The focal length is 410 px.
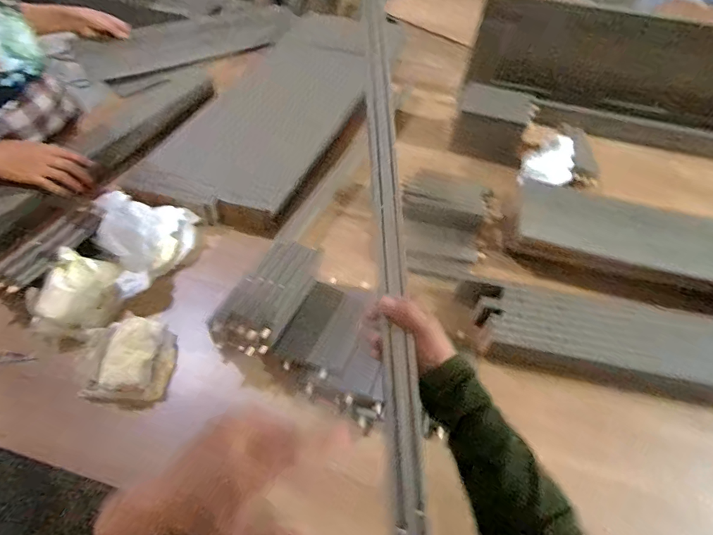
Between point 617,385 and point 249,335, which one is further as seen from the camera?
point 617,385

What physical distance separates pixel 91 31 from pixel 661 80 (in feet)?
4.97

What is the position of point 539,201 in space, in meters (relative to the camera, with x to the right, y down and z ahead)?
(0.400, -0.144, 0.896)

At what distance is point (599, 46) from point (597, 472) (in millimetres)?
1035

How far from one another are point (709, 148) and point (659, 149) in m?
0.11

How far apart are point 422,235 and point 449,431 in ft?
1.56

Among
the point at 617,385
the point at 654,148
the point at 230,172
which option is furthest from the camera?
the point at 654,148

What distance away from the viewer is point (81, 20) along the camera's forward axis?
104.9 cm

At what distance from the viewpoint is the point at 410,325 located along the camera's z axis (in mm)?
400

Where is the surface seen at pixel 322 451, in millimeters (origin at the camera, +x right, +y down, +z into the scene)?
(-46, 249, 552)

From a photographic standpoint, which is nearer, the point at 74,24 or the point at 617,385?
the point at 617,385

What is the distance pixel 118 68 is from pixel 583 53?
130.4 cm

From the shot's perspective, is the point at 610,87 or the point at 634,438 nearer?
the point at 634,438

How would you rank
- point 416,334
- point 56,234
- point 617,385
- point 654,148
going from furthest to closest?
1. point 654,148
2. point 617,385
3. point 56,234
4. point 416,334

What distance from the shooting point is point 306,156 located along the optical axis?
92.3cm

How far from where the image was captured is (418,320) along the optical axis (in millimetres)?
402

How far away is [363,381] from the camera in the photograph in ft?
1.97

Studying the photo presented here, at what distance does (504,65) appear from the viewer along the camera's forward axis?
1.13 m

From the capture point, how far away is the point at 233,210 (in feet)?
2.56

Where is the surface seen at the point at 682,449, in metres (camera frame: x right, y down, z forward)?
(0.516, 0.289, 0.648)

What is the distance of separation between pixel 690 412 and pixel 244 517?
0.73 m

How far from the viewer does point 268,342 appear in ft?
2.06

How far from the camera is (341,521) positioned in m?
0.50
